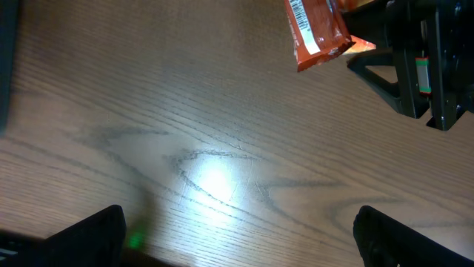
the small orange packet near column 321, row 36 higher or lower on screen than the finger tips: higher
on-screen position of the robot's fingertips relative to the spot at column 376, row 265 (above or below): above
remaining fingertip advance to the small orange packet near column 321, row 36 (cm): 12
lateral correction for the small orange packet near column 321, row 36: right
